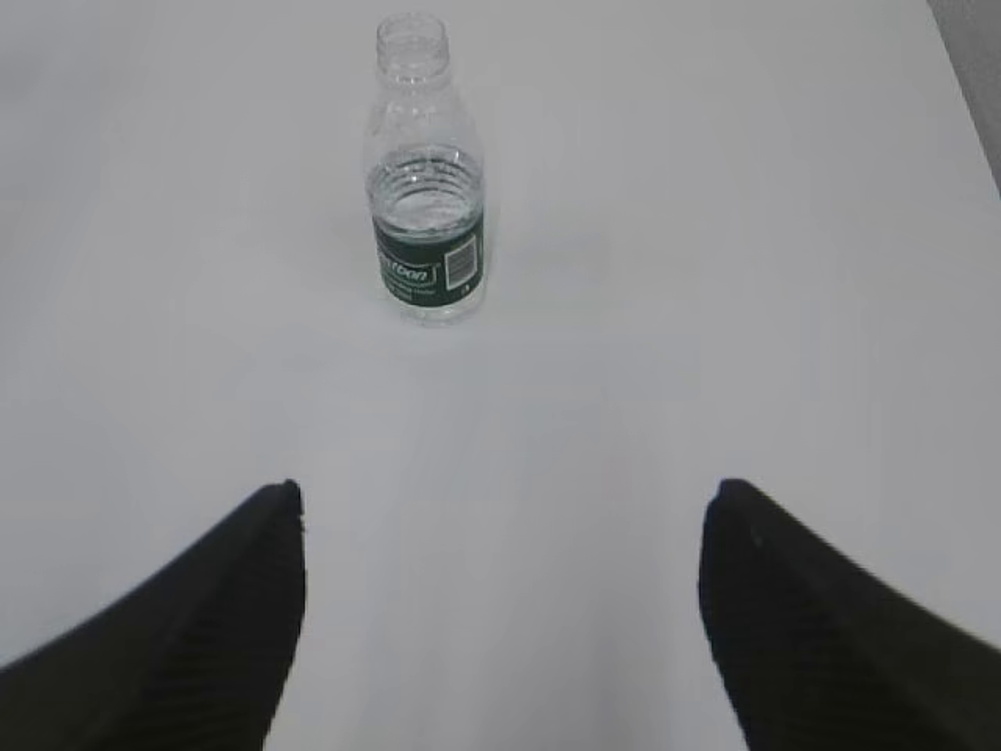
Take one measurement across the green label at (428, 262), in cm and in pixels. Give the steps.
Actual span ≈ 5.3 cm
Opposite edges: (382, 267), (481, 258)
Span in the image = √((481 - 382)² + (267 - 258)²) = 99 px
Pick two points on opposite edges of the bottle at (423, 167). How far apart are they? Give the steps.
Actual span ≈ 5.5 cm
Opposite edges: (365, 170), (482, 165)
Span in the image = √((482 - 365)² + (170 - 165)²) = 117 px
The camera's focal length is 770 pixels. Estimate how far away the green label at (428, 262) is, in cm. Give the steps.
Distance from the camera = focal length × actual span / span in the image = 770 × 5.3 / 99 = 41.2 cm
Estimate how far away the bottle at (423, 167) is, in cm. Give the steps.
Distance from the camera = focal length × actual span / span in the image = 770 × 5.5 / 117 = 36.2 cm
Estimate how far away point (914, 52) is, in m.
0.58
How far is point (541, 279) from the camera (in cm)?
46.2
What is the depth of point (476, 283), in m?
0.43
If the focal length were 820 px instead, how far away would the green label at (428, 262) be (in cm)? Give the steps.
Distance from the camera = focal length × actual span / span in the image = 820 × 5.3 / 99 = 43.9 cm
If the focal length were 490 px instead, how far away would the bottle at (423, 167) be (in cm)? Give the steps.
Distance from the camera = focal length × actual span / span in the image = 490 × 5.5 / 117 = 23.0 cm
